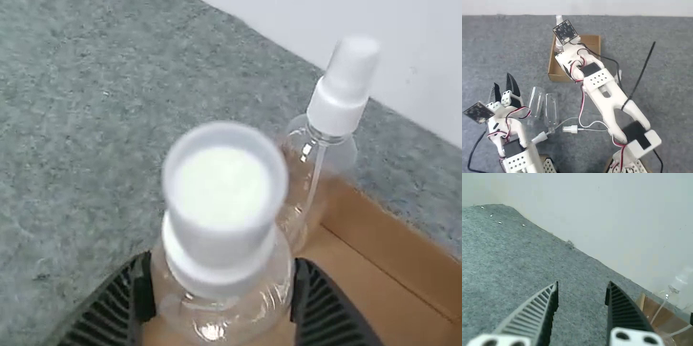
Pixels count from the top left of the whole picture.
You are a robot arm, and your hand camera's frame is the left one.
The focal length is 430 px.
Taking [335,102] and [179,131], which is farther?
[179,131]

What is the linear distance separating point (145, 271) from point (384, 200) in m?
0.23

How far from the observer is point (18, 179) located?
280mm

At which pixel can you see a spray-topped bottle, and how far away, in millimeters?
(225, 191), 76 millimeters

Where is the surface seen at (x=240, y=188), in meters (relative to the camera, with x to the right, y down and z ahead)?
(0.002, 0.003, 0.077)

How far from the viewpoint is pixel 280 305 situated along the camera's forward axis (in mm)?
121

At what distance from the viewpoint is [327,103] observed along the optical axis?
0.17 m

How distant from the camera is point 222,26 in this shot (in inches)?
15.55

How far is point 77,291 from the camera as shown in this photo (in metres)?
0.24

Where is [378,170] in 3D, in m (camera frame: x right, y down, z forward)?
(0.111, -0.002, 0.322)

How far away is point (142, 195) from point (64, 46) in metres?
0.16

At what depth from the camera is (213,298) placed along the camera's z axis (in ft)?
0.36

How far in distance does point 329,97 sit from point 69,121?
208 mm

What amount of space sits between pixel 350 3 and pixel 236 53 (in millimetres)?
101

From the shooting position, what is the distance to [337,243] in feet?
0.91

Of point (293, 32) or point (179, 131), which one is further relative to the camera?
point (293, 32)

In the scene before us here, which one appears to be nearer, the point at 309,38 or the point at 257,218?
the point at 257,218

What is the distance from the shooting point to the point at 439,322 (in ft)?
0.83
